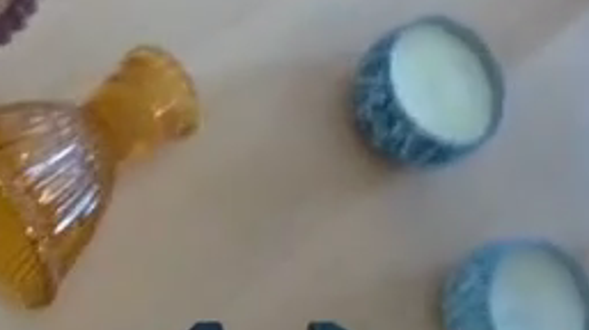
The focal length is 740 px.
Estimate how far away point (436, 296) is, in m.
0.33
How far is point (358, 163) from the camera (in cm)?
32.6
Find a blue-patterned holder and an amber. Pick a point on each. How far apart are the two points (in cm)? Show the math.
Blue-patterned holder: pixel (402, 140), depth ~ 30.6 cm
Amber: pixel (14, 163), depth ~ 21.6 cm
Difference in the image plane ~ 13.9 cm
Depth difference = 30.6 - 21.6 = 9.0 cm
Distance = sqrt(difference in the image plane**2 + depth difference**2) = sqrt(13.9**2 + 9.0**2) = 16.6 cm
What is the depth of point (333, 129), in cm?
32.5
